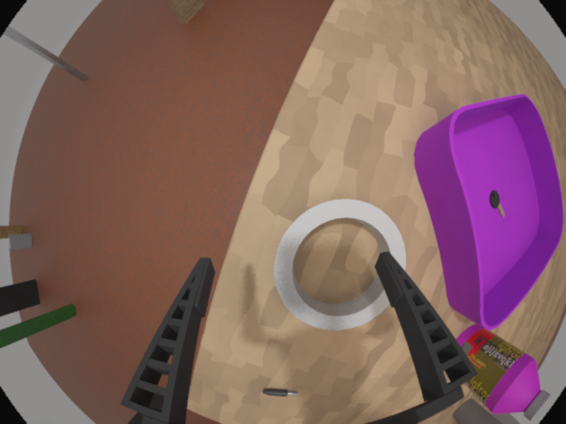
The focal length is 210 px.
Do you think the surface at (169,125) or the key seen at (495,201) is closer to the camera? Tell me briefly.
The key seen at (495,201), by the look of it.

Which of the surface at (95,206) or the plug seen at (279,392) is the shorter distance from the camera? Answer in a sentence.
Pretty sure it's the plug seen at (279,392).

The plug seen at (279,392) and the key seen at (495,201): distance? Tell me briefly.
0.32 meters or so.

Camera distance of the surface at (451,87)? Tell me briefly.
Looks like 0.16 meters.

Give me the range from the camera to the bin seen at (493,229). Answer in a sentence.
It's roughly 0.15 meters from the lens.

